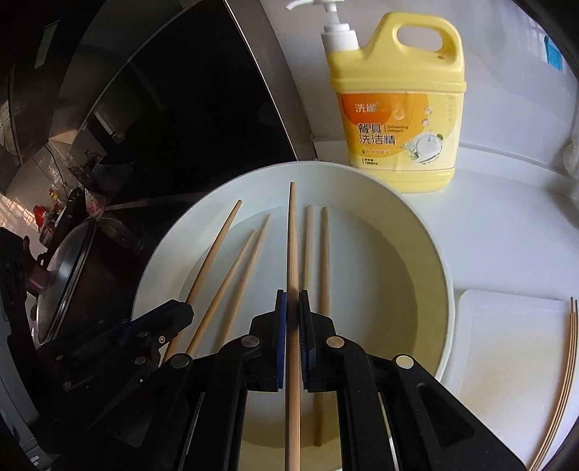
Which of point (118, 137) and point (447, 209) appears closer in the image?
point (447, 209)

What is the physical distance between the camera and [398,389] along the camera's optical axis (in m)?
0.054

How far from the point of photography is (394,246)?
198mm

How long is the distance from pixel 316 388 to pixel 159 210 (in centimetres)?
51.8

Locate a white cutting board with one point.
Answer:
(507, 348)

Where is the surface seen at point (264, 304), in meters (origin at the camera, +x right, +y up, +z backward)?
(-0.026, -0.056, -0.211)

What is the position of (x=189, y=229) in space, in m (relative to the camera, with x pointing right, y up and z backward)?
(-0.123, 0.022, -0.250)

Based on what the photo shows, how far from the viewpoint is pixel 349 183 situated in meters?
0.203

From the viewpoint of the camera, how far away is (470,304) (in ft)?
0.503

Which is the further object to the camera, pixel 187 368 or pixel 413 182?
pixel 413 182

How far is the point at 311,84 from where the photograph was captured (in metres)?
0.241

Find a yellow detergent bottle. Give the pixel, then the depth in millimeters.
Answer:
(398, 109), 160 millimeters

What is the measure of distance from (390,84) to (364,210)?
0.128 metres

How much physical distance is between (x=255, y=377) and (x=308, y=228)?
18.7 centimetres

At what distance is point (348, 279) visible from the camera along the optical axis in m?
0.198

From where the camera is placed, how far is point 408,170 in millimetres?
217

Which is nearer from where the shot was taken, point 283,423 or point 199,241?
point 283,423

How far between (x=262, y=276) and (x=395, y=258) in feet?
0.439

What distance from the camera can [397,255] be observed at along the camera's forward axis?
19.3 cm
